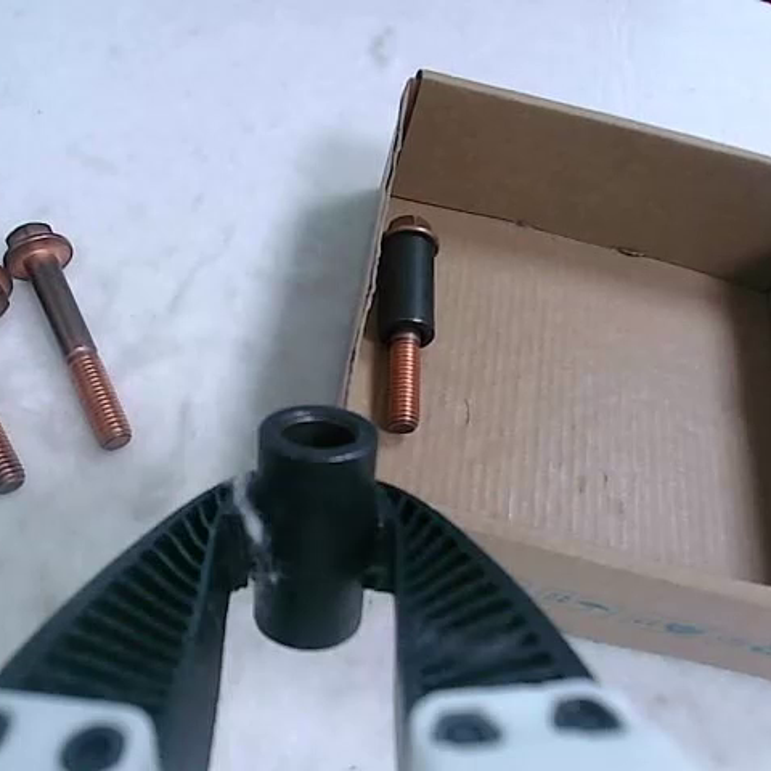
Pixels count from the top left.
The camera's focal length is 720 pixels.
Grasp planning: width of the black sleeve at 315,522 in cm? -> Approximately 2.2 cm.
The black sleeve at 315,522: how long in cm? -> Approximately 4.1 cm.
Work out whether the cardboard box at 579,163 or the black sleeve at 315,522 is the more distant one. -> The cardboard box.
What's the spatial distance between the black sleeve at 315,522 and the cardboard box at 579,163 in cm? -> Approximately 18.1 cm.
